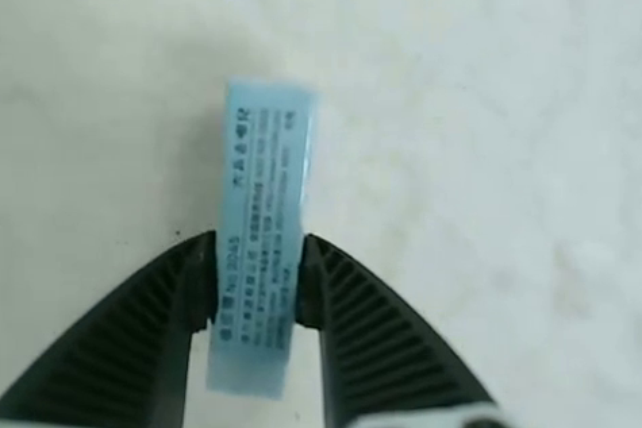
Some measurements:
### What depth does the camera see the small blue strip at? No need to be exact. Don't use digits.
One hundred nineteen millimetres

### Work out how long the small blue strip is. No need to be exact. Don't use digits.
Sixty-seven millimetres

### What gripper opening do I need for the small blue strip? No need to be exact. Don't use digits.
Seventeen millimetres

